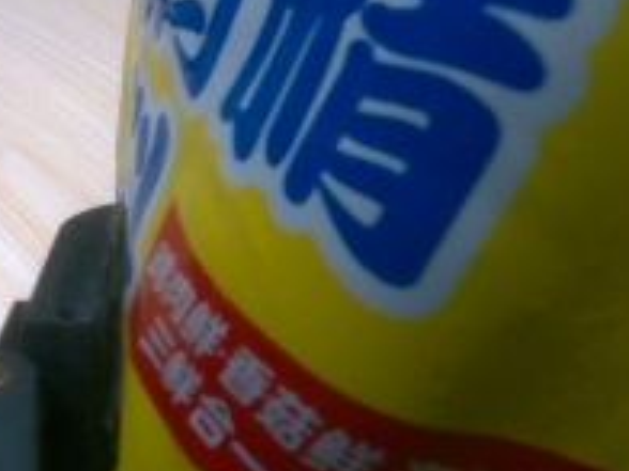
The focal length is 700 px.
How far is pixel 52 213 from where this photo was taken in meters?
0.262

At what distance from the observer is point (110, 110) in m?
0.352

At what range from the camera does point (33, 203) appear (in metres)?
0.263

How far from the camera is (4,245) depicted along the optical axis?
0.775ft
